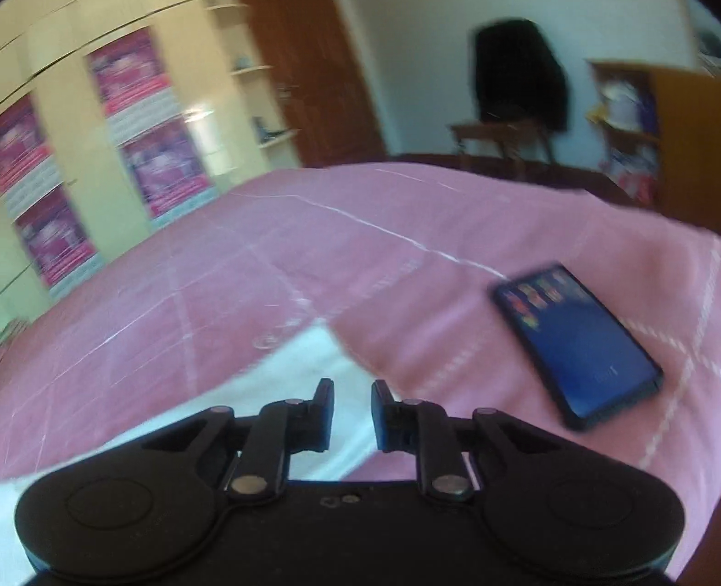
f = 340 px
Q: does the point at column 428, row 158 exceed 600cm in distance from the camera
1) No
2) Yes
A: 1
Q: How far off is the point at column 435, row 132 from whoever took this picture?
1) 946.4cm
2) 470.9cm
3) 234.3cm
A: 3
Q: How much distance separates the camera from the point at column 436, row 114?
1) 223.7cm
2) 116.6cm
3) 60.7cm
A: 1
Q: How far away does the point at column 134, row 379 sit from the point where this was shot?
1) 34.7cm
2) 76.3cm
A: 1
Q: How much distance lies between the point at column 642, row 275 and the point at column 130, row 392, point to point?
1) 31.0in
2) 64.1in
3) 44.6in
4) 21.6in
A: 4
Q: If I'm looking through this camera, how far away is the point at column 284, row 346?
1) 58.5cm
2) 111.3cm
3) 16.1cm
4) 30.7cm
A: 4
